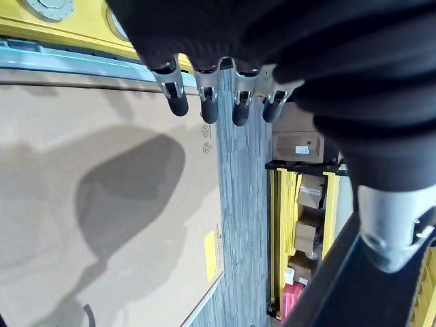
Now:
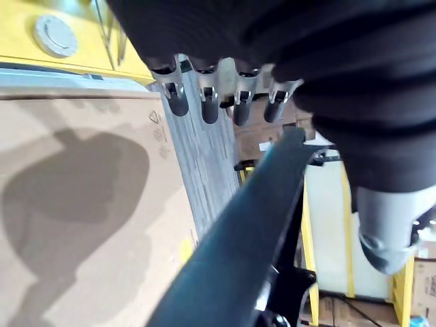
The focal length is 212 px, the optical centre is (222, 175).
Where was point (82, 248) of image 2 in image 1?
[130, 230]
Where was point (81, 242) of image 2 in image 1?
[130, 224]
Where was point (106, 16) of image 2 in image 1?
hidden
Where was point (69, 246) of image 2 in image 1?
[120, 226]
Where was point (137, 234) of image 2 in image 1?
[175, 223]
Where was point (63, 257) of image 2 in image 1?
[114, 236]
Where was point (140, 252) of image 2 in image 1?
[175, 240]
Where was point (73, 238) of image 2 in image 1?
[125, 219]
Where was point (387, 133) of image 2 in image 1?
on the gripper
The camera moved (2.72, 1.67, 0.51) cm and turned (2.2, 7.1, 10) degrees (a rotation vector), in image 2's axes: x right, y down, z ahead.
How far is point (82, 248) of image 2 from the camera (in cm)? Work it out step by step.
In image 1: (130, 230)
Lens distortion: small
Without the rotation = (130, 230) rotated by (-2.2, -7.1, -10) degrees = (108, 261)
Parallax in x = 108 - 82 = 26 px
Pixels from centre = 108 - 222 = -114 px
Depth = (focal length × move right - pixels from centre × move ahead) / parallax = (212 × 2.72 - (-114) × 0.51) / 26 = (576.64 - (-58.14)) / 26 = 634.78 / 26 = 24.4 cm
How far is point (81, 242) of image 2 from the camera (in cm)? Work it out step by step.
In image 1: (130, 224)
Lens distortion: small
Without the rotation = (130, 224) rotated by (-2.2, -7.1, -10) degrees = (107, 255)
Parallax in x = 107 - 81 = 26 px
Pixels from centre = 107 - 222 = -115 px
Depth = (focal length × move right - pixels from centre × move ahead) / parallax = (212 × 2.72 - (-115) × 0.51) / 26 = (576.64 - (-58.65)) / 26 = 635.29 / 26 = 24.4 cm
